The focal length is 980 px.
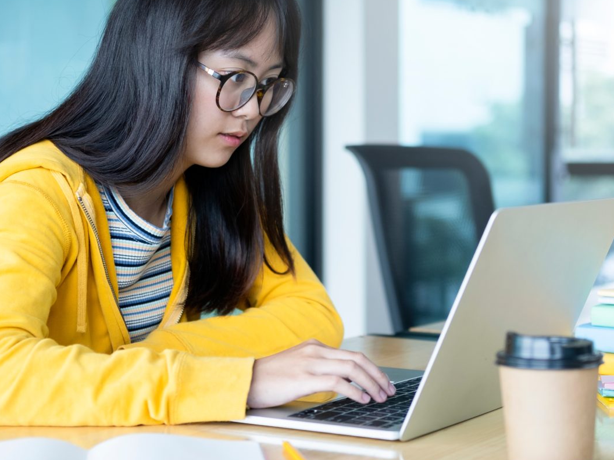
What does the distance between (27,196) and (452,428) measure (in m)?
0.49

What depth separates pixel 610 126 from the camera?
15.9ft

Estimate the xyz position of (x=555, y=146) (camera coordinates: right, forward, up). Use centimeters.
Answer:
(125, 486, 42)

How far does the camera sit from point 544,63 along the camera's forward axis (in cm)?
483

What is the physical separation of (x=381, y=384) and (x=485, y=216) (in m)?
1.09

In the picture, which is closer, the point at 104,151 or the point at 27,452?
the point at 27,452

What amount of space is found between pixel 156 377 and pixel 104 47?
530mm

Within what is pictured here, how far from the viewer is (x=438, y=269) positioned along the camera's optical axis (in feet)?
6.18

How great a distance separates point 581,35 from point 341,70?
191cm

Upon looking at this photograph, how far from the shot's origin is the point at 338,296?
354cm

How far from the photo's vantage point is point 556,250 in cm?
83

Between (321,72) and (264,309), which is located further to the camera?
(321,72)

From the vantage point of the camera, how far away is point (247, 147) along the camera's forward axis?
4.72 feet

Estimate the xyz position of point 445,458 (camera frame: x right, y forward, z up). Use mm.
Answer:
(106, 754, -176)

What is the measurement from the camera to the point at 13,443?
0.71 meters

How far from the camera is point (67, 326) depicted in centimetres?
113

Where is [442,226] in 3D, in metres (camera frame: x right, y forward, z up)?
(0.26, 1.89, 0.01)

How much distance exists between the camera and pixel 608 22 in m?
4.81

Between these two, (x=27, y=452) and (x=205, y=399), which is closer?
(x=27, y=452)

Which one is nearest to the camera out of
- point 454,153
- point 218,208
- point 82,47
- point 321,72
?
point 218,208

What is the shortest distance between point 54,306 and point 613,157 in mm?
4126

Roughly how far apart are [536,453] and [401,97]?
324 cm

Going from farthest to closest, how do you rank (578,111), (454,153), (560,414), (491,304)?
(578,111) → (454,153) → (491,304) → (560,414)
